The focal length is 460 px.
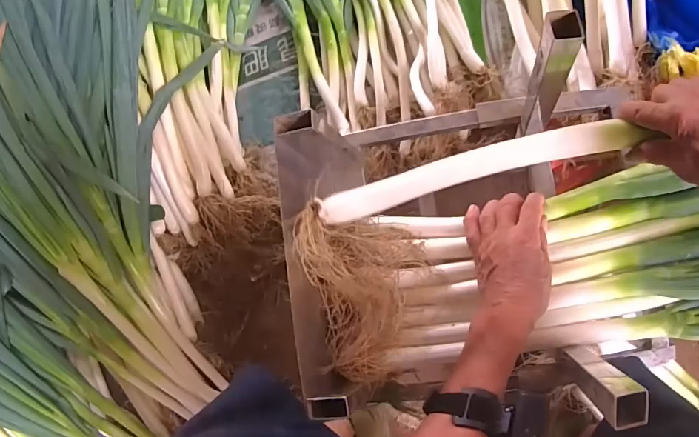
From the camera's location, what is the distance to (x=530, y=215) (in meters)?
0.45

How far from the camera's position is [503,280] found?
0.42m

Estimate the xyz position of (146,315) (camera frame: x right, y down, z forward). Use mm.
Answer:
(-334, 157, 685)

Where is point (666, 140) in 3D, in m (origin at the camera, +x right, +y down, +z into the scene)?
(0.259, -0.066, 0.304)

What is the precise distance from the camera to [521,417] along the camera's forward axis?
1.135ft

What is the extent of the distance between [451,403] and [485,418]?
3.2 cm

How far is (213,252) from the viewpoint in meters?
0.76

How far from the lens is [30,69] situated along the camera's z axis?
573 mm

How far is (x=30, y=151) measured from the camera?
57.9 centimetres

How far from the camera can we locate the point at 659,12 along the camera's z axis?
0.61 m

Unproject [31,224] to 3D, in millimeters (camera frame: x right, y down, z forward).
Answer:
(-493, 6, 579)

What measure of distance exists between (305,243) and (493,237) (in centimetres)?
19.1

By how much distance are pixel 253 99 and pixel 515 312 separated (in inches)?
25.44

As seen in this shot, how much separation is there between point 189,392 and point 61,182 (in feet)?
1.35

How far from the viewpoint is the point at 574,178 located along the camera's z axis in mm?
642

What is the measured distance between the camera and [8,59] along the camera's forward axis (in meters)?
0.55
